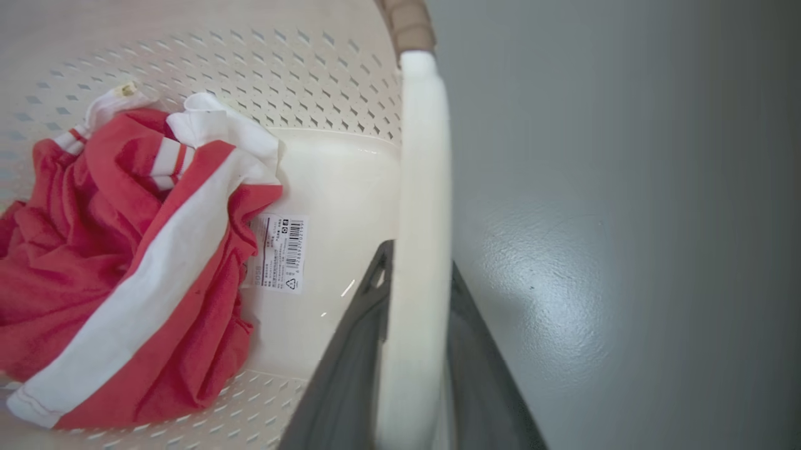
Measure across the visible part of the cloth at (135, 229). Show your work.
Physical size: about 17.6 cm
Endpoints: (94, 426), (160, 111)
Apparent size = sqrt((160 - 94)^2 + (426 - 111)^2) = 322 px
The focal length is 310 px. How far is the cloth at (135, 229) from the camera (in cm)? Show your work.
Depth = focal length * physical size / apparent size = 310 * 17.6 / 322 = 16.9 cm
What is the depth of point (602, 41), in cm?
22.0
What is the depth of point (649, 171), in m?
0.212
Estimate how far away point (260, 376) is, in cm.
22.3
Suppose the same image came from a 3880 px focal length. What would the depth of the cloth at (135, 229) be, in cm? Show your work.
Depth = focal length * physical size / apparent size = 3880 * 17.6 / 322 = 212.1 cm
